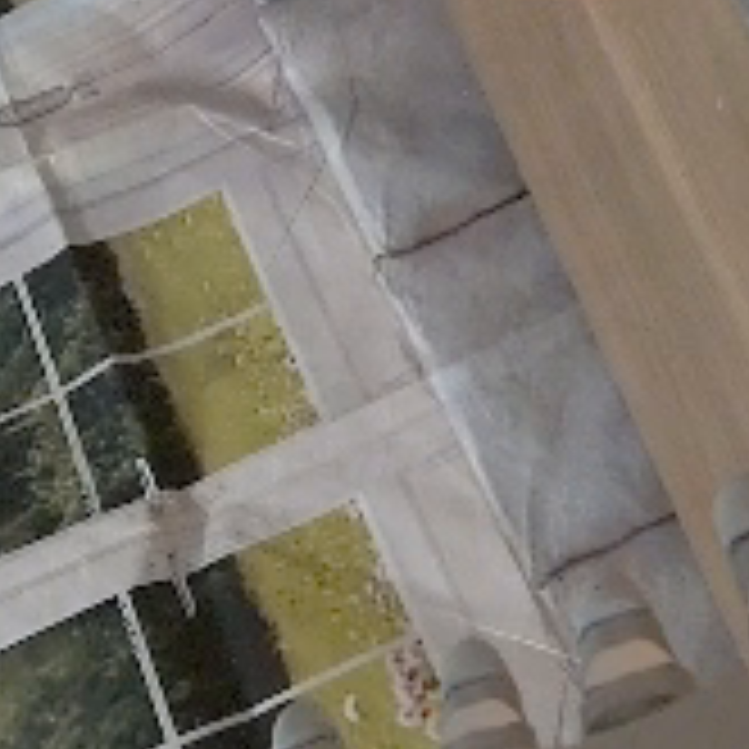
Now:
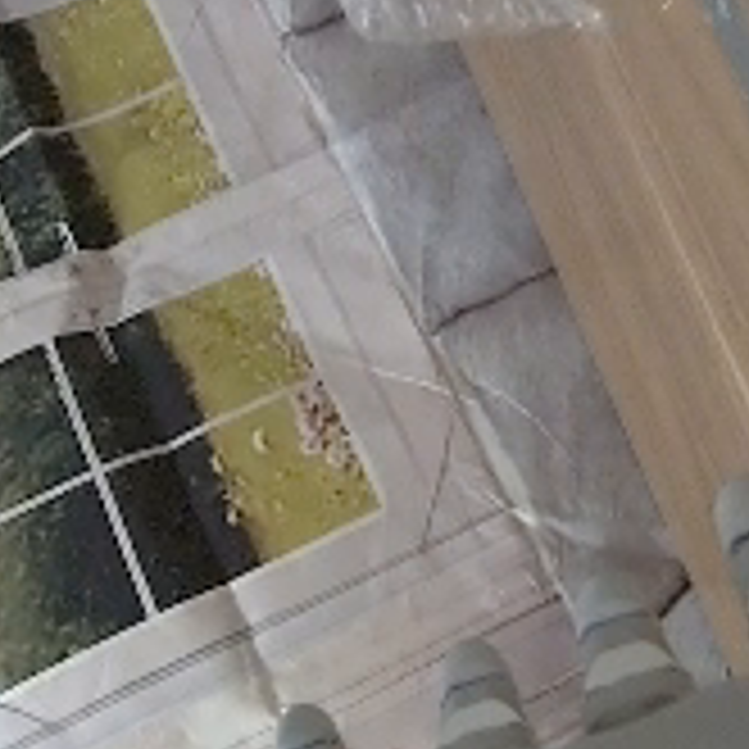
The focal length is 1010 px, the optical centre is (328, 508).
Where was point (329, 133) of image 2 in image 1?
[425, 363]
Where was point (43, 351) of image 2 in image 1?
[117, 604]
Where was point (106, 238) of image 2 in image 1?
[188, 474]
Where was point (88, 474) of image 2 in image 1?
[163, 747]
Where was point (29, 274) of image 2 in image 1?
[106, 516]
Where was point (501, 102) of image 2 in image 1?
[618, 341]
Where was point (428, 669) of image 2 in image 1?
out of view
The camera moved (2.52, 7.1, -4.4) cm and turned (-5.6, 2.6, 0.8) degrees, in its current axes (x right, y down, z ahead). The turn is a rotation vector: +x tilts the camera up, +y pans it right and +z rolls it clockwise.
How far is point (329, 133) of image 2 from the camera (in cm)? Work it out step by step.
Match in image 1: (425, 363)
Lens distortion: small, but non-square pixels can throw off triangulation
Estimated depth ≈ 56.2 cm
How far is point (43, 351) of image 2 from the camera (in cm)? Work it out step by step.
Match in image 1: (117, 604)
Lens distortion: small, but non-square pixels can throw off triangulation
Estimated depth ≈ 52.3 cm
